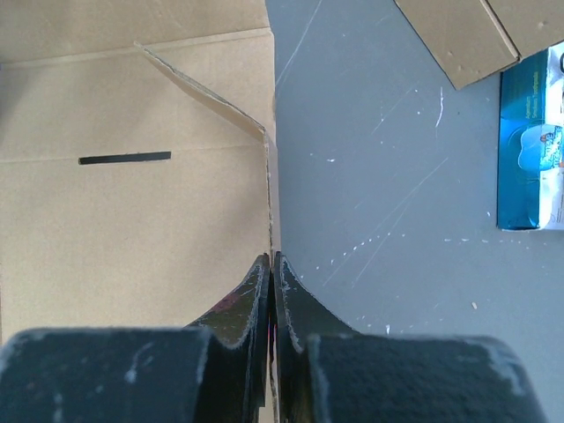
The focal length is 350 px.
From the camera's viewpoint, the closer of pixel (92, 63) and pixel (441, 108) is pixel (92, 63).
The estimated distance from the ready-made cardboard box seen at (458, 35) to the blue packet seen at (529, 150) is 5.3 inches.
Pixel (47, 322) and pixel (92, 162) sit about 3.9 inches from each other.
